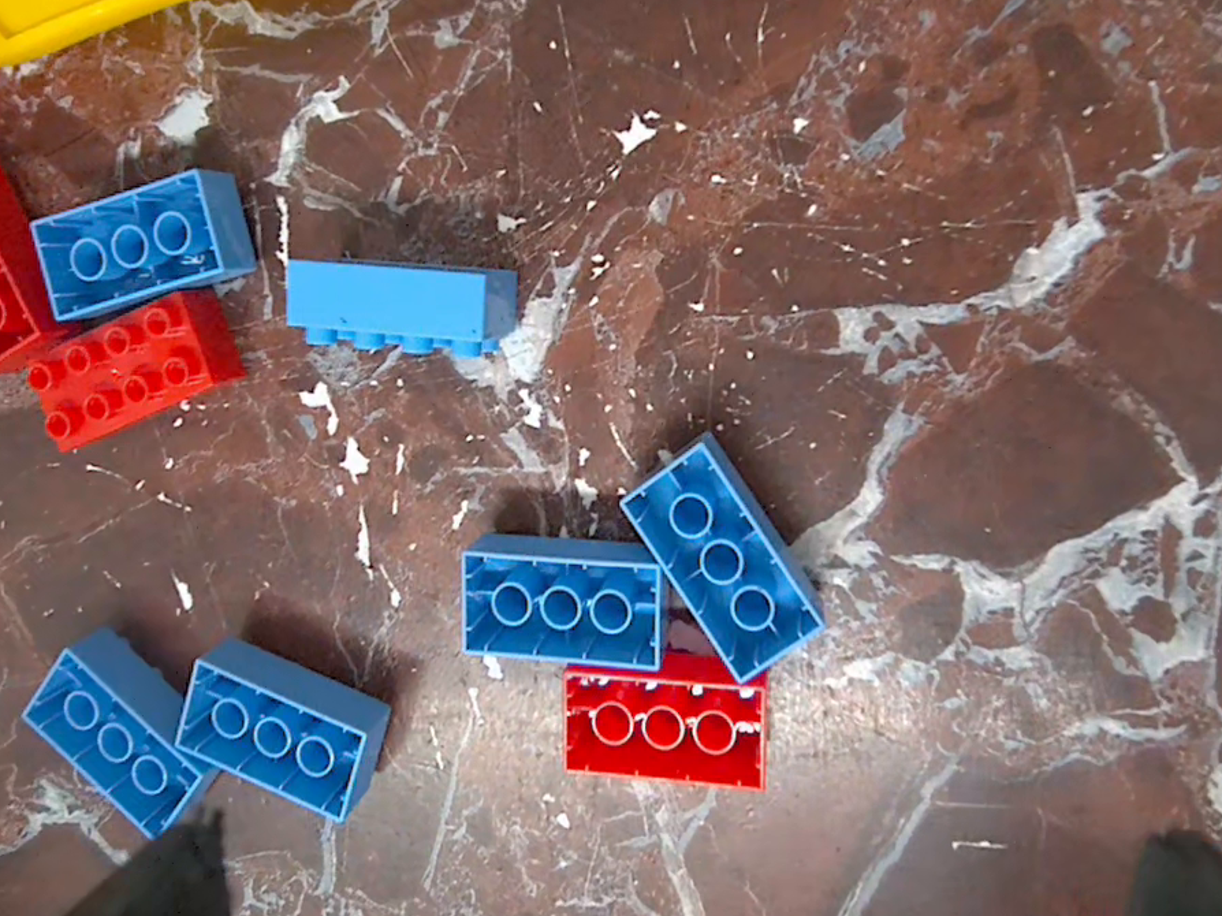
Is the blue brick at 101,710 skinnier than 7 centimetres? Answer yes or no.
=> Yes.
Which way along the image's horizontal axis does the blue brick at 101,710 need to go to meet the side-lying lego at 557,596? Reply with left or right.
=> Right.
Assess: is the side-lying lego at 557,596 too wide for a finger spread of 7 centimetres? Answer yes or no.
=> No.
